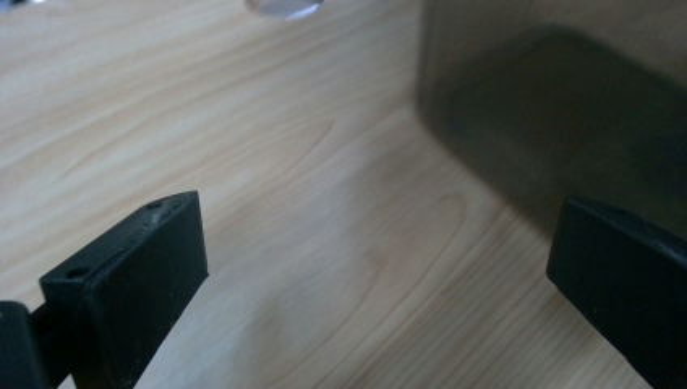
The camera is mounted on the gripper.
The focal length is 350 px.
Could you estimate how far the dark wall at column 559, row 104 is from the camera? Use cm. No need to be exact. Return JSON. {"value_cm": 17}
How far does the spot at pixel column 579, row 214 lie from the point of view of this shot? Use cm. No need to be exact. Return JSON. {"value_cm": 8}
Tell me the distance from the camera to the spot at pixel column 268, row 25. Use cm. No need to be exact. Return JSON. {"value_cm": 20}
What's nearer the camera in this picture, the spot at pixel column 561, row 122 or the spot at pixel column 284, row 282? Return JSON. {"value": "spot at pixel column 284, row 282"}
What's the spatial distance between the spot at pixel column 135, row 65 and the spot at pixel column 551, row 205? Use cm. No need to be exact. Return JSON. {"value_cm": 21}
